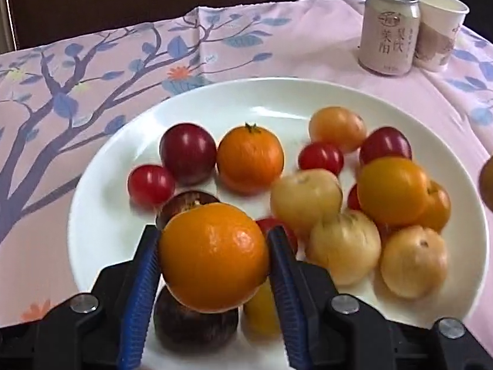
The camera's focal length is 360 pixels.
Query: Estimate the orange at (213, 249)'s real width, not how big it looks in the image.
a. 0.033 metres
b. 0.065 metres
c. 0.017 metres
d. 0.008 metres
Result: a
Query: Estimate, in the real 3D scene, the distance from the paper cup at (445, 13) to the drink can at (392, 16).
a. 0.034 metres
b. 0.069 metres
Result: b
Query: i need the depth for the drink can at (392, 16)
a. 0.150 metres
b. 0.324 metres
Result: b
